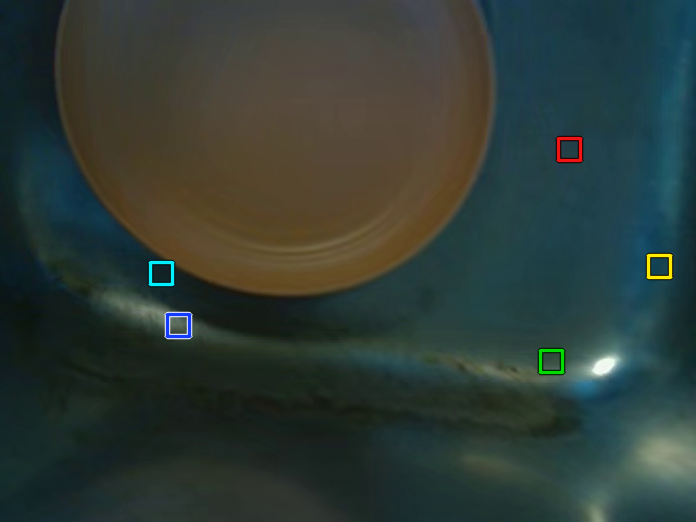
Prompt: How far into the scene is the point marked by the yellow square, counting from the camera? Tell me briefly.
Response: I'd estimate 346mm.

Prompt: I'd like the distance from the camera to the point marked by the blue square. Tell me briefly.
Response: Close to 336mm.

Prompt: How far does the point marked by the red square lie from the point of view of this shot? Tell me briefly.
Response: 337mm or so.

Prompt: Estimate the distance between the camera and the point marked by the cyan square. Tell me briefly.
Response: Around 334mm.

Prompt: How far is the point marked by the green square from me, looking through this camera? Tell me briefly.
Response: Maybe 346mm.

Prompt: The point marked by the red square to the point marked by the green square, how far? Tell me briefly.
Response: roughly 111mm

